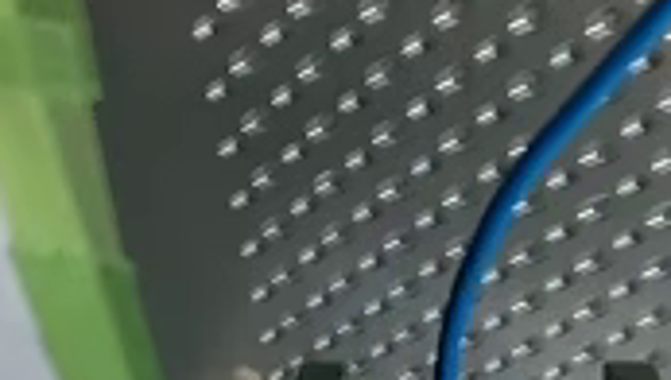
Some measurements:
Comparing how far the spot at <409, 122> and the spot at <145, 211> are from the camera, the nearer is the spot at <409, 122>.
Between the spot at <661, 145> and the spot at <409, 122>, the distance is 0.071 metres.
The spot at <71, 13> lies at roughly 0.344 metres from the camera.
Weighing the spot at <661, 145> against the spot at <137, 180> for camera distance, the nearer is the spot at <661, 145>.
